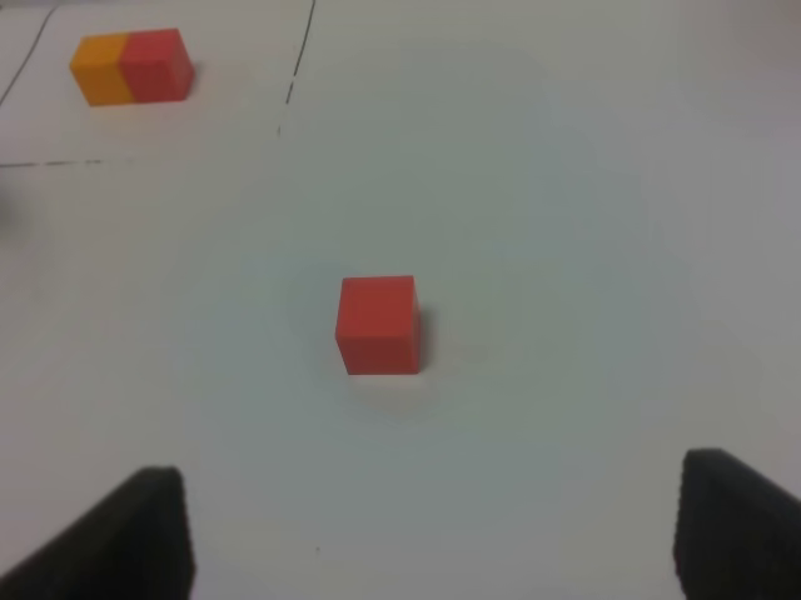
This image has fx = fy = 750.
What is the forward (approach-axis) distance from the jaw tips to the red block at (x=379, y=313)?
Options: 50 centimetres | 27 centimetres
27 centimetres
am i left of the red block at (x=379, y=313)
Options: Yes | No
No
